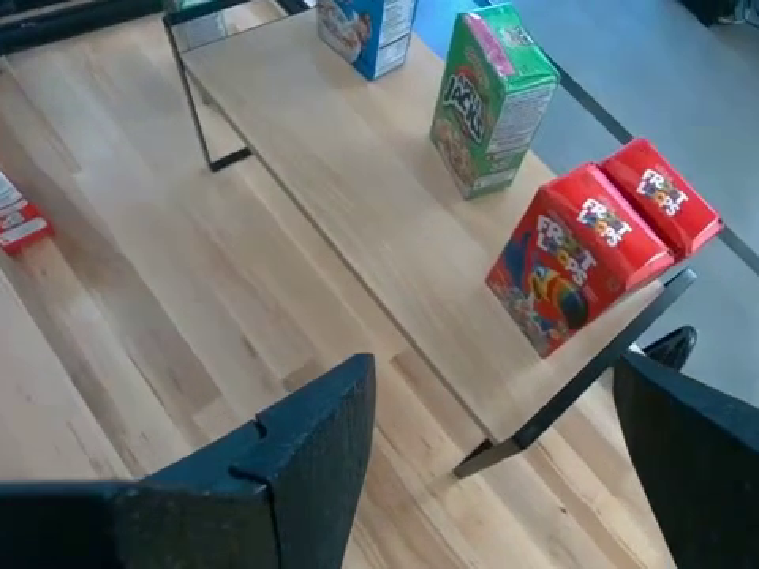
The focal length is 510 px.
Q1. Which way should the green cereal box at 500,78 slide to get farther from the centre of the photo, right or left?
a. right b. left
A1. a. right

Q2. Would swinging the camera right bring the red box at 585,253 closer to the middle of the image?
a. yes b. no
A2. a. yes

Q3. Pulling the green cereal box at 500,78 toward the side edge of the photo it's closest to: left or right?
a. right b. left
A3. a. right

